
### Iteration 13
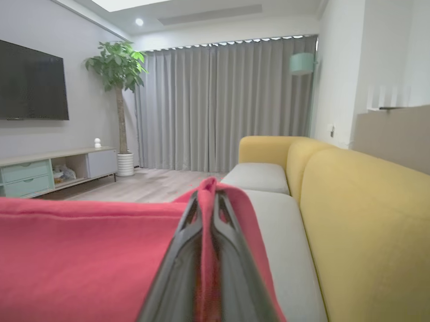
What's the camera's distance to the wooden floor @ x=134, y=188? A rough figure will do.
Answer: 273 cm
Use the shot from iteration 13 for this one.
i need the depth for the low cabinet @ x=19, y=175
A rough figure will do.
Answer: 183 cm

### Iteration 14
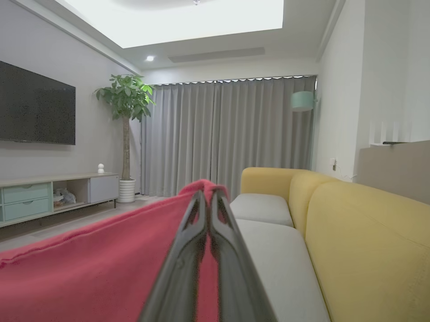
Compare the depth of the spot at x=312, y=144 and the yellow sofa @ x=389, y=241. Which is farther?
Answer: the spot at x=312, y=144
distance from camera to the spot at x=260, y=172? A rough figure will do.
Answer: 271 cm
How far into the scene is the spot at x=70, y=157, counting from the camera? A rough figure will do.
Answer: 263 cm
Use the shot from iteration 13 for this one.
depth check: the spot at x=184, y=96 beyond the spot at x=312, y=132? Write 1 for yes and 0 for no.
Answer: 1
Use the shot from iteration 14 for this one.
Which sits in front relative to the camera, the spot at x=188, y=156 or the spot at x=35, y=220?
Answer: the spot at x=35, y=220

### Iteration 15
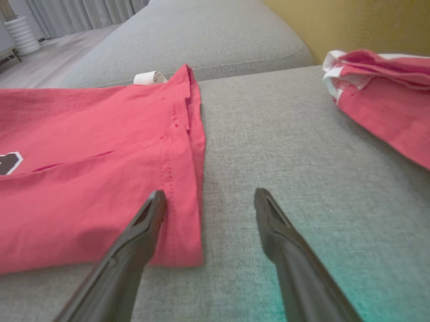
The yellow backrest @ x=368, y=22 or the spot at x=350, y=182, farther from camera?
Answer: the yellow backrest @ x=368, y=22
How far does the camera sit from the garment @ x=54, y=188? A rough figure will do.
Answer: 13 cm
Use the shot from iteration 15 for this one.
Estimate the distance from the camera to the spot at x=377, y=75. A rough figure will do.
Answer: 14 cm
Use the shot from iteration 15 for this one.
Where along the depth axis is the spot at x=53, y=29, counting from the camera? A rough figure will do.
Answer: 300 cm
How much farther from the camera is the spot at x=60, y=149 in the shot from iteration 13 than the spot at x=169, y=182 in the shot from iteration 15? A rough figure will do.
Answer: 243 cm
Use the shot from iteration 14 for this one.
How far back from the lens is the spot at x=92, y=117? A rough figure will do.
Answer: 297 cm
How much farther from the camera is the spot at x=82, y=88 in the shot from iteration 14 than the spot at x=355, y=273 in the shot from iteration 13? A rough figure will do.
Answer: 235 cm
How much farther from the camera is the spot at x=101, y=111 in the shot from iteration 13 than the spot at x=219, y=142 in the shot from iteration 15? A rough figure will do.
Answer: 302 cm
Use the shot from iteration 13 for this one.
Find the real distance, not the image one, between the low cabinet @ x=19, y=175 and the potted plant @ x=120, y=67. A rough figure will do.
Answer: 182 cm
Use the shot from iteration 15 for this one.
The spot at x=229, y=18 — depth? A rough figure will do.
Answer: 56 cm
